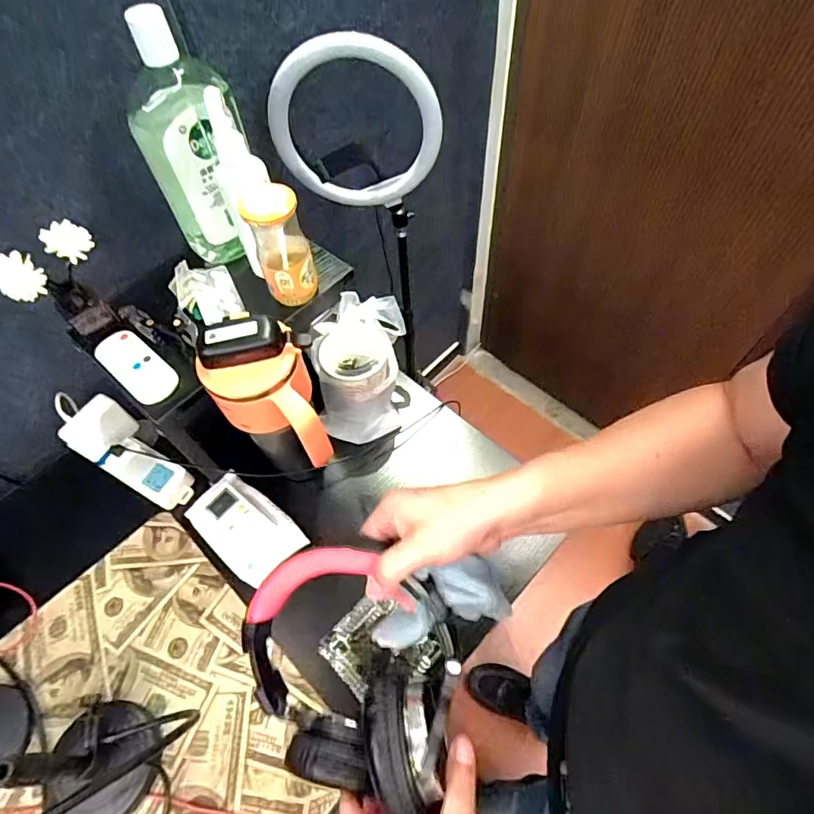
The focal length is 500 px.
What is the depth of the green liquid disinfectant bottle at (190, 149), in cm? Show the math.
Opposite edges: (125, 12), (243, 253)
True size ≈ 29.7 cm
Size in pixels = √((243 − 125)² + (253 − 12)²) = 268 px
Distance from the camera = focal length × true size / size in pixels = 500 × 29.7 / 268 = 55.4 cm
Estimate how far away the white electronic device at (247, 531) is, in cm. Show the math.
Opposite edges: (210, 486), (279, 564)
True size ≈ 13.1 cm
Size in pixels = √((279 − 210)² + (564 − 486)²) = 104 px
Distance from the camera = focal length × true size / size in pixels = 500 × 13.1 / 104 = 63.0 cm
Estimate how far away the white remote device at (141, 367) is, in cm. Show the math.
Opposite edges: (107, 336), (169, 397)
True size ≈ 9.8 cm
Size in pixels = √((169 − 107)² + (397 − 336)²) = 87 px
Distance from the camera = focal length × true size / size in pixels = 500 × 9.8 / 87 = 56.3 cm
